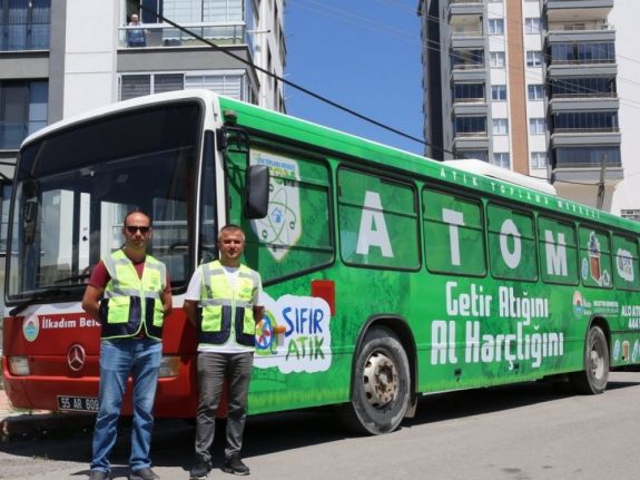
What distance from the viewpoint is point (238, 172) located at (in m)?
6.83

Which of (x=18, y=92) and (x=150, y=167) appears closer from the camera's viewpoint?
(x=150, y=167)

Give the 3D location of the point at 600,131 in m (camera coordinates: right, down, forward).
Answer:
(20.34, -7.83, 60.38)

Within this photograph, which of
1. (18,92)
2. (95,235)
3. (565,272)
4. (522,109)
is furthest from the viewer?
(522,109)

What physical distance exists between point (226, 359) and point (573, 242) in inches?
318

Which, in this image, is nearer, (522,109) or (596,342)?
(596,342)

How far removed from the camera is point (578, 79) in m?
61.3

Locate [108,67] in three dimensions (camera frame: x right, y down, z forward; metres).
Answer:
(-6.57, -5.36, 25.53)

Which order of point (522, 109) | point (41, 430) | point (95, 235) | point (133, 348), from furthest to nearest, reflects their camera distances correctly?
point (522, 109) → point (41, 430) → point (95, 235) → point (133, 348)

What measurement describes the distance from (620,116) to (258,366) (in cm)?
6144

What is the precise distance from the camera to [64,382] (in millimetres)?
6815

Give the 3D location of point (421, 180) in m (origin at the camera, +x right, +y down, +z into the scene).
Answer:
(1.15, -0.67, 9.38)

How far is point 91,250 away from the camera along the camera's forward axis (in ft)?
23.1

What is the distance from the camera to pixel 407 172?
30.1 feet

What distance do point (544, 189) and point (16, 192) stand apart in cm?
814

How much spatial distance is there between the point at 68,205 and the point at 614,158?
57891 mm

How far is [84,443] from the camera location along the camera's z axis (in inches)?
321

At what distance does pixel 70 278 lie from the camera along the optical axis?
276 inches

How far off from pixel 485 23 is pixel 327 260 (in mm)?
61144

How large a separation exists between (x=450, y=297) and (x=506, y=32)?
5920 cm

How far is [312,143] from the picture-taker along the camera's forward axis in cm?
783

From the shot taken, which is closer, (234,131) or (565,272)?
(234,131)

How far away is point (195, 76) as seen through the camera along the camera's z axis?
2465cm
